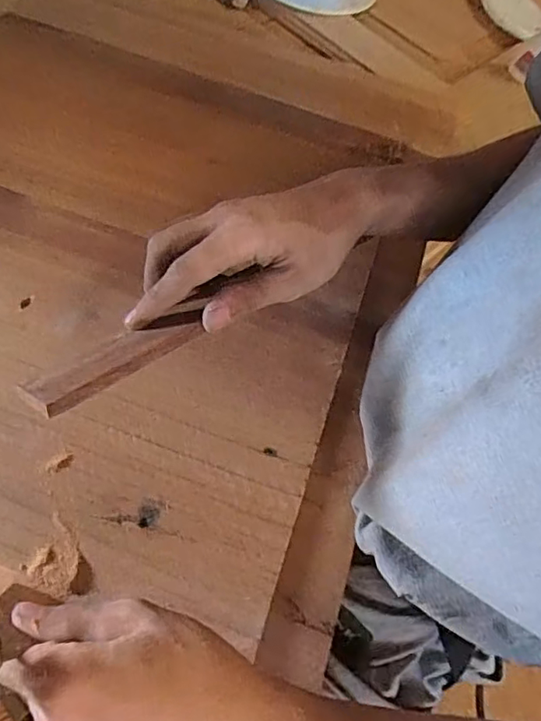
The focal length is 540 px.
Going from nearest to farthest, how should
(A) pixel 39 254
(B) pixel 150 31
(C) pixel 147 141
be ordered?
(A) pixel 39 254 → (C) pixel 147 141 → (B) pixel 150 31

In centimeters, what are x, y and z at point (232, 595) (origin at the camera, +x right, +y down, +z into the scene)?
(-2.4, 13.4, 31.7)

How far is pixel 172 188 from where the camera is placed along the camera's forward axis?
455 millimetres

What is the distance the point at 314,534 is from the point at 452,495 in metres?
0.101

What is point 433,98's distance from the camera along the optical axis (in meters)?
0.588

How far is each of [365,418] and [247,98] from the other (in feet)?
1.159

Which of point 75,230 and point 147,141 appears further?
point 147,141

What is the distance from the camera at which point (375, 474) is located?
338mm

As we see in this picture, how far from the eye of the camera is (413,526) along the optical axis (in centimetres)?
30.6

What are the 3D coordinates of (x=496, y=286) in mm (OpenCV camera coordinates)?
(109, -37, 281)

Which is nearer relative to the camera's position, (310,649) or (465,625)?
(310,649)

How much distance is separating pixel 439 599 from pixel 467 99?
1.662 feet

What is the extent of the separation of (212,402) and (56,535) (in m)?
0.128

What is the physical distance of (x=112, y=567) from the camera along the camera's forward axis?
0.310 metres

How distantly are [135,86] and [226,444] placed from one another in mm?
369

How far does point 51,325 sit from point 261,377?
0.155 meters

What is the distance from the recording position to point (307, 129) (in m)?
0.530

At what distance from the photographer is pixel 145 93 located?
50.5 centimetres

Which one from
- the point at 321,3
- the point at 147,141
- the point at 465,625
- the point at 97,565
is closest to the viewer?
the point at 97,565

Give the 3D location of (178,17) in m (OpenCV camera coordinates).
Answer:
(-0.109, -0.397, 0.601)

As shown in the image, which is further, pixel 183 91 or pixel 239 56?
pixel 239 56

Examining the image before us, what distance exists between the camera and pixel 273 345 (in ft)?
1.313

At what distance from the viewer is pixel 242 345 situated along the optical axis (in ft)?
1.293
